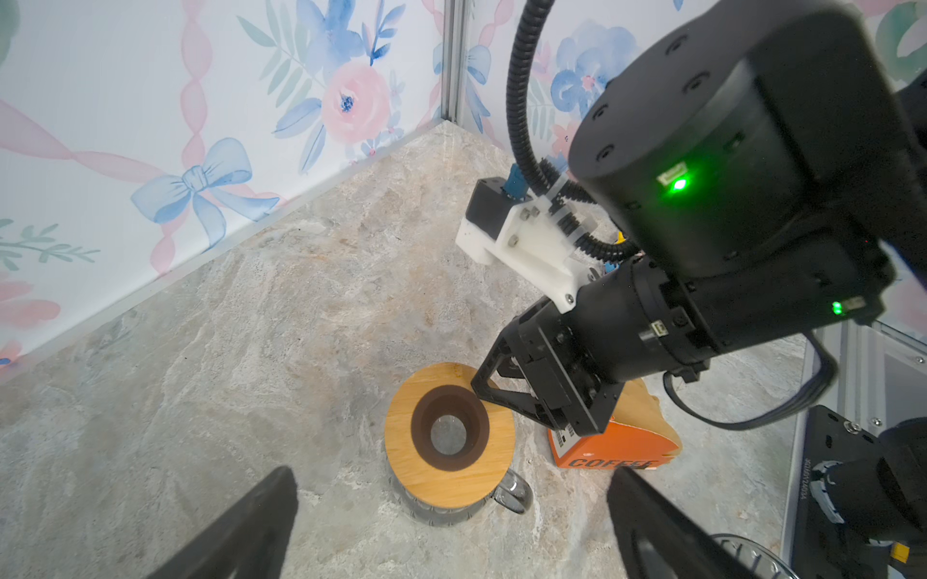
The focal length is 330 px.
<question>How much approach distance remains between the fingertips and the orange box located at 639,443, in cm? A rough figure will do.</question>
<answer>Around 14 centimeters to go.</answer>
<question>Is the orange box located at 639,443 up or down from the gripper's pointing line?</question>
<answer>Move the gripper down.</answer>
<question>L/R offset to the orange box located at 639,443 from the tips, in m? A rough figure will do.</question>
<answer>My estimate is 0.16 meters right.</answer>
